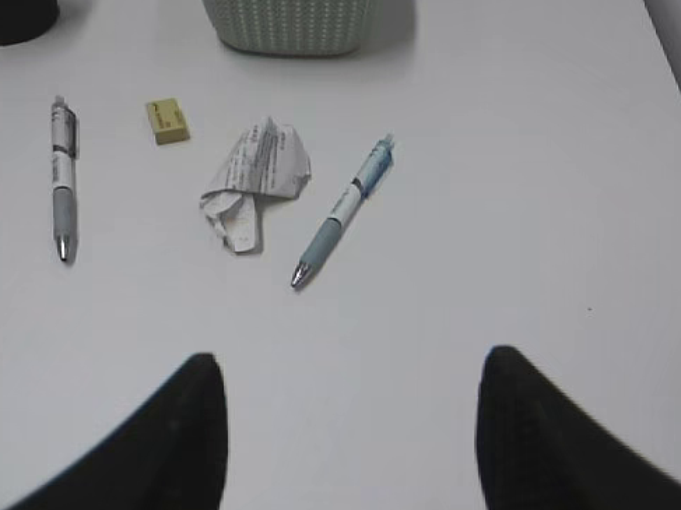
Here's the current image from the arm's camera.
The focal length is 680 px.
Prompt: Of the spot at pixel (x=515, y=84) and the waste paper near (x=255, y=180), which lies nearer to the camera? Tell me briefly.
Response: The waste paper near (x=255, y=180) is closest.

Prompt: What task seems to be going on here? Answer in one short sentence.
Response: The robot seems to be tidying up the items on the table.

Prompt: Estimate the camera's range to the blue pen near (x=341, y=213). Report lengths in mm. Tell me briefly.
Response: Around 433 mm.

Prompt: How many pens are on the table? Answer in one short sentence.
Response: There are two pens on the table.

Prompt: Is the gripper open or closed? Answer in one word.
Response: Open

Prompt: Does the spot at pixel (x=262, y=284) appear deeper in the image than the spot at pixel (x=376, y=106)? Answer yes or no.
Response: no

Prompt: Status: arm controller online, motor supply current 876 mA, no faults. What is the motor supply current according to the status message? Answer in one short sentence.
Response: The motor supply current is 876 mA.

